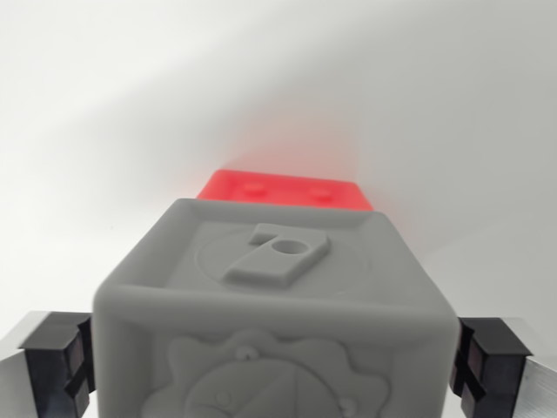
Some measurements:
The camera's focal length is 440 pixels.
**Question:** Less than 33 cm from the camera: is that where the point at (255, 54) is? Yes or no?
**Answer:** yes

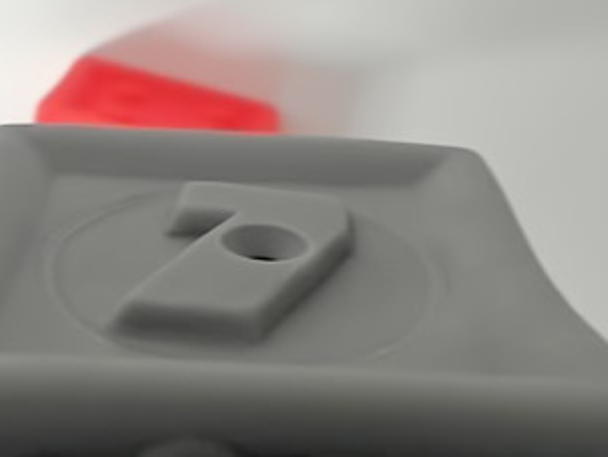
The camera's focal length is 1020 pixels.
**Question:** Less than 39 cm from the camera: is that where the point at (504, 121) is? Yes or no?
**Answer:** yes

